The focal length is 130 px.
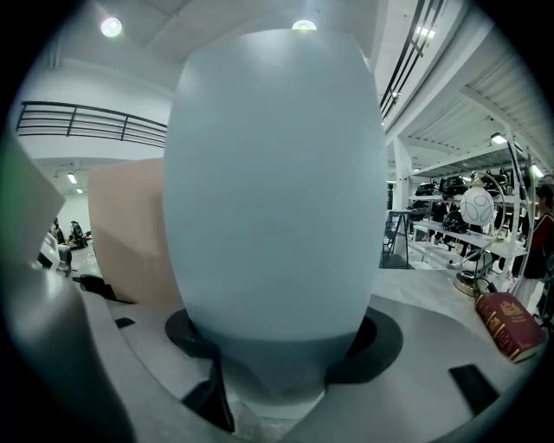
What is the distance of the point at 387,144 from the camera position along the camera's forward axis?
215.0cm
